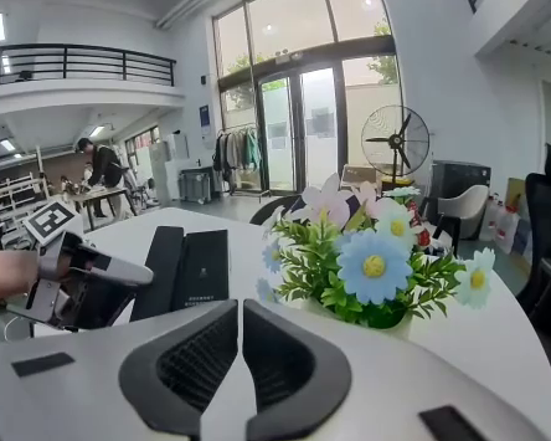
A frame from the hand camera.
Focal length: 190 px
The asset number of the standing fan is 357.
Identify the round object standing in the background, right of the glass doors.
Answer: It is a large black fan with a wire cage.
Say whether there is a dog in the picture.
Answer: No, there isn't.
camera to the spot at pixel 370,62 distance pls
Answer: 2.34 m
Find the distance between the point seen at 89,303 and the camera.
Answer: 0.14 m
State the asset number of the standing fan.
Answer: 357
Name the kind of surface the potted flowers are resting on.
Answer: A white tabletop
